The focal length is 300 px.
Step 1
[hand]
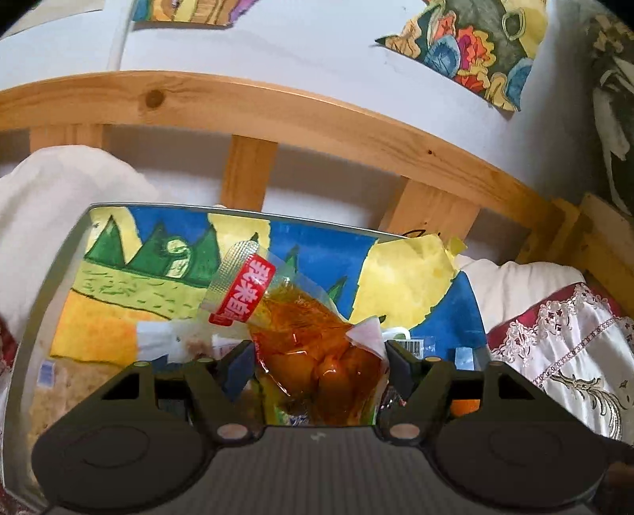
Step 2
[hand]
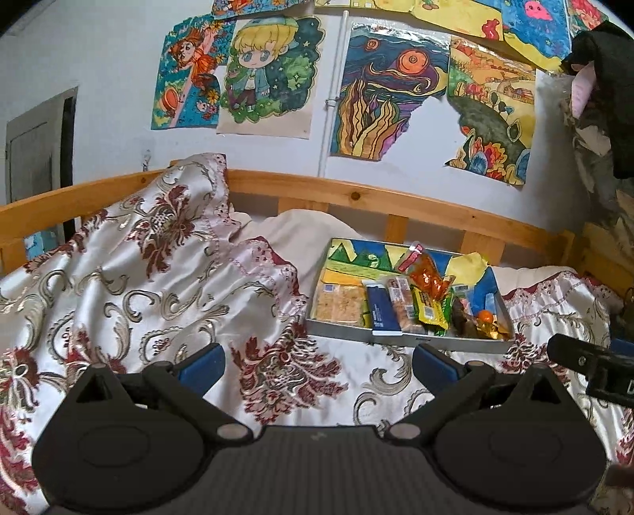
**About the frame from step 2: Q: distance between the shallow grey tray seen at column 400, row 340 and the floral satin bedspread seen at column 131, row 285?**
Somewhere around 39.2 centimetres.

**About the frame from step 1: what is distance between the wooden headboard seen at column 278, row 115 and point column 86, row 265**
Around 21.4 centimetres.

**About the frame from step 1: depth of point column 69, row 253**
About 17.5 centimetres.

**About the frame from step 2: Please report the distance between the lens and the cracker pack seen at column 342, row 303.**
I'd say 48.1 centimetres.

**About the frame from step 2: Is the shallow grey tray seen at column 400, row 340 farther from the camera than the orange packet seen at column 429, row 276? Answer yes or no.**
No

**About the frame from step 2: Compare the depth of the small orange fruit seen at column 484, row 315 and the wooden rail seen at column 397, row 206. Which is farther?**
The more distant is the wooden rail.

